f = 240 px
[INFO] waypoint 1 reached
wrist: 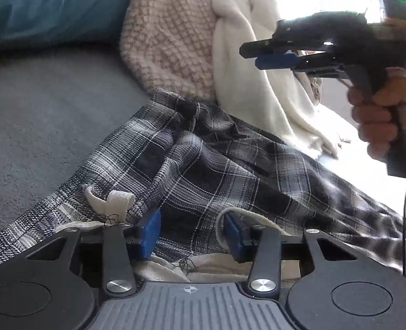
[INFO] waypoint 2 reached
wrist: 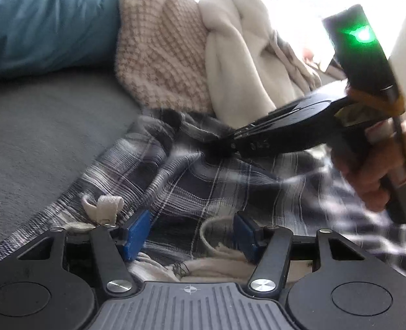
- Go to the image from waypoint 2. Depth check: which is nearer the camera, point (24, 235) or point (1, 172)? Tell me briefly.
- Point (24, 235).
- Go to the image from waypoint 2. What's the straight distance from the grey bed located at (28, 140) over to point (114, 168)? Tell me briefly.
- The distance is about 100 millimetres.
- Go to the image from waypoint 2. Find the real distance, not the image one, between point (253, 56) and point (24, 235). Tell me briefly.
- It comes to 407 millimetres.
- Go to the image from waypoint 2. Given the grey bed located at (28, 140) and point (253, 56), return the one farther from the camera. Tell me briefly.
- Point (253, 56), it's more distant.
